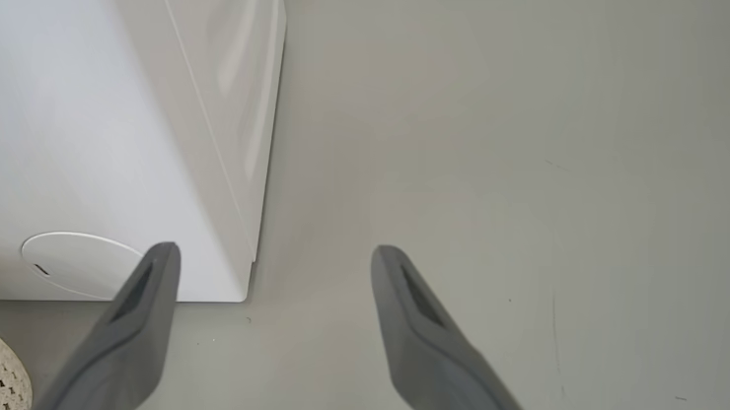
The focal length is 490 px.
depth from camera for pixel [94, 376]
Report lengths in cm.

Approx. 6.1 cm.

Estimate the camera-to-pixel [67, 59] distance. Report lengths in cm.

Approx. 18.0 cm.

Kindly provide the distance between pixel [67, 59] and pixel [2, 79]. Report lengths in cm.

Approx. 3.8 cm.

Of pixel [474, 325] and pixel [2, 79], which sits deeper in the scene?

Pixel [474, 325].

